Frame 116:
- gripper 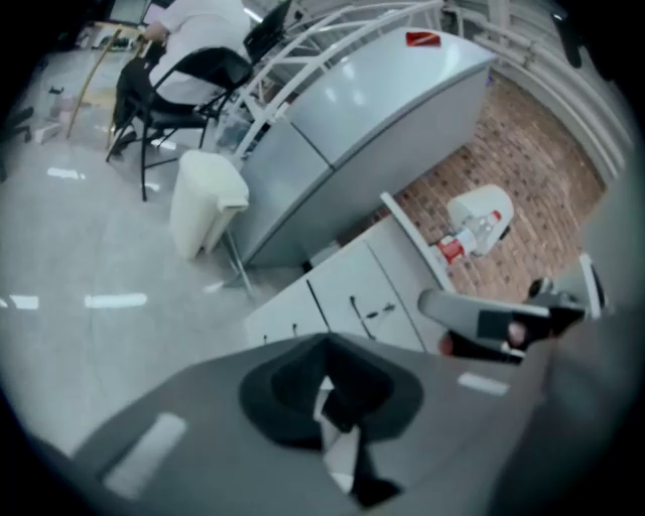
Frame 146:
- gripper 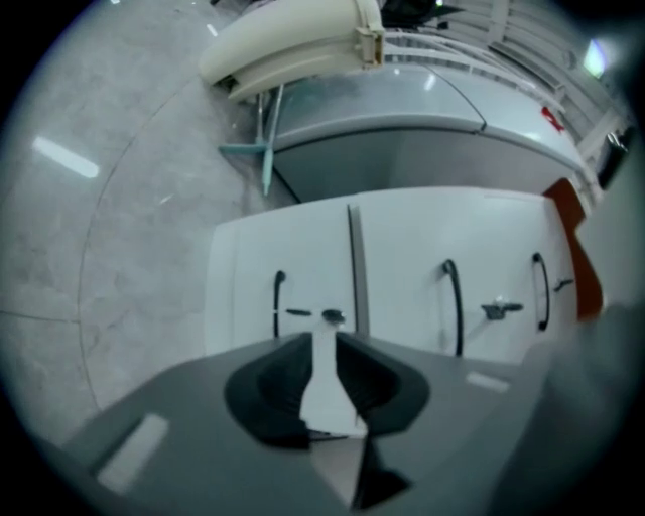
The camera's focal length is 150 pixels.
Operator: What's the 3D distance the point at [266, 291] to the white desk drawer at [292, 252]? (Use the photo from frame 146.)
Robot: The direct distance between the point at [266, 291] and the white desk drawer at [292, 252] works out to 6.0 centimeters.
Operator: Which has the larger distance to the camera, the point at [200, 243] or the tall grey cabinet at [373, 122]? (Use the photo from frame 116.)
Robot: When the point at [200, 243] and the tall grey cabinet at [373, 122] are compared by camera distance, the farther is the point at [200, 243].
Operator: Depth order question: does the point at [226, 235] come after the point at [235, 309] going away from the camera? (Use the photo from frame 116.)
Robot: yes
